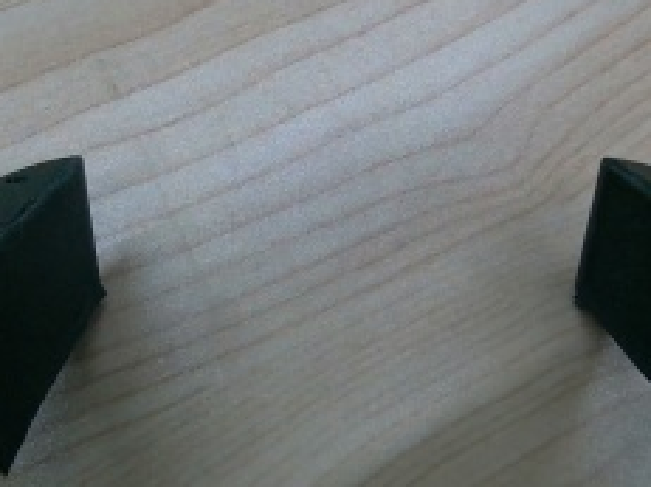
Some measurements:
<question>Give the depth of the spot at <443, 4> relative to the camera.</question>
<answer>Measured from the camera, the spot at <443, 4> is 12.7 centimeters away.</answer>
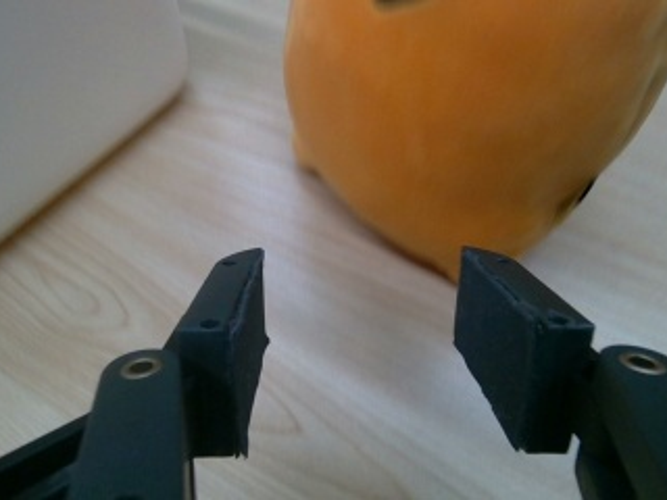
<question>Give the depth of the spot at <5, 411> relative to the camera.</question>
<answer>Measured from the camera, the spot at <5, 411> is 15.2 centimeters away.</answer>
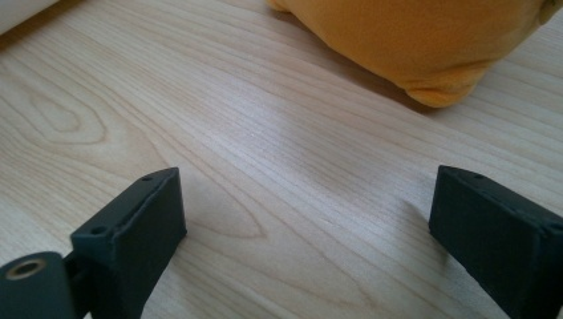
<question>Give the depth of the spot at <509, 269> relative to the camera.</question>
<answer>Measured from the camera, the spot at <509, 269> is 6.3 centimeters away.</answer>
